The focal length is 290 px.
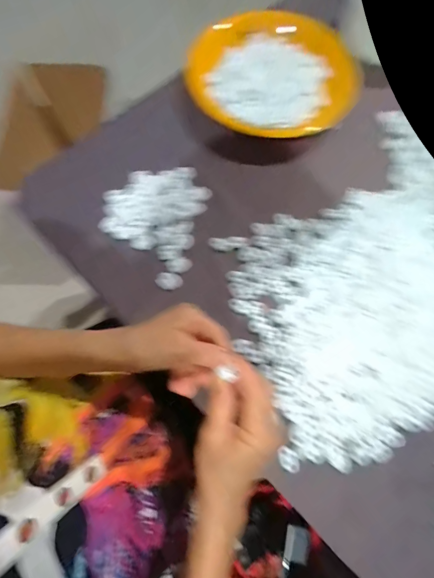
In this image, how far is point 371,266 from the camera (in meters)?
0.350

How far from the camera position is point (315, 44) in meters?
0.472

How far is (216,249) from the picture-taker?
38.2 centimetres

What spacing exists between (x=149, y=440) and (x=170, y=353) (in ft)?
0.466

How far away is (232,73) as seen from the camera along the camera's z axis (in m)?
0.429

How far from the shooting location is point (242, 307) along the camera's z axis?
360mm

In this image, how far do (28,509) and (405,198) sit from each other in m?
0.513

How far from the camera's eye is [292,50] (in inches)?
18.22

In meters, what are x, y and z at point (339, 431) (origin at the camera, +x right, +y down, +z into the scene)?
(0.136, 0.158, 0.316)

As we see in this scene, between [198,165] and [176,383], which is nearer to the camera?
[176,383]

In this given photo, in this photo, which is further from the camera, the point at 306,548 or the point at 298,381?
the point at 306,548

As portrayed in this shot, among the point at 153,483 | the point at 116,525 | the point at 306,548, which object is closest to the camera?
the point at 116,525

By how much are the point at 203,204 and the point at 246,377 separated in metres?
0.245

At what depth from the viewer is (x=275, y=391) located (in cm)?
33.3

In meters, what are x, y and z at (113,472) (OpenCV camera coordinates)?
(-0.091, 0.160, 0.251)

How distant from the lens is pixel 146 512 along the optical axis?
28.2 centimetres

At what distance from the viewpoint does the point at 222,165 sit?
0.413 m

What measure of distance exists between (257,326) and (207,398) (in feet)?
0.398

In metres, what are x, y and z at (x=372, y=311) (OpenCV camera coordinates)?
(0.180, 0.026, 0.328)

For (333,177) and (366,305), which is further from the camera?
(333,177)

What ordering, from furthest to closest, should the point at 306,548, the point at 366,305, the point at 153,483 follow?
the point at 306,548, the point at 366,305, the point at 153,483

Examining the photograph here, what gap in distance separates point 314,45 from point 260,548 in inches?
42.62

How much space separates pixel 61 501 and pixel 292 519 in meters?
0.744
